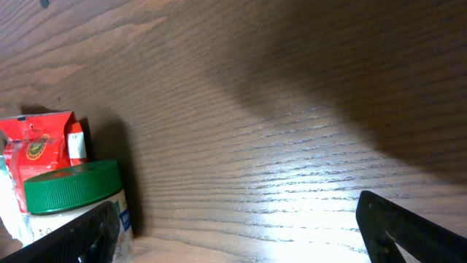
Q: what sideways direction should the jar at x=67, y=191 move in to be centred in the image horizontally?
A: right
Q: which way from the red packet at x=46, y=149 is the gripper in the image, left or right?
A: right
Q: Tell me whether the jar at x=67, y=191 needs to go down or up in the image to reach the red packet at x=46, y=149.
A: up
Q: In the direction the gripper is pointing, would moving 3 cm take the fingertips beyond the jar at x=67, y=191?
A: no
